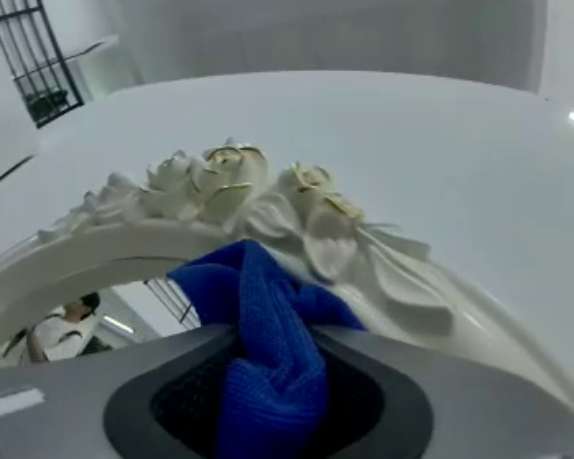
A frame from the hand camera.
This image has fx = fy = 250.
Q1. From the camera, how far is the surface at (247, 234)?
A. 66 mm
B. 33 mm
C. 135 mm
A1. C

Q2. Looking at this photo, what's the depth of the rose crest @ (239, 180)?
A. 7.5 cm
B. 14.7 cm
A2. B

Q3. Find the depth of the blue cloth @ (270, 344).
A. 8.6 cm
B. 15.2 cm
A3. A

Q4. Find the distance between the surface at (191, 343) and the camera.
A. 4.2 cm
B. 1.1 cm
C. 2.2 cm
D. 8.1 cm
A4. D

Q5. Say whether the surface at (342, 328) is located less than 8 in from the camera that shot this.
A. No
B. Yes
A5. B

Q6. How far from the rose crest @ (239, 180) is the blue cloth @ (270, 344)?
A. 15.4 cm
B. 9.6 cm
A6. B

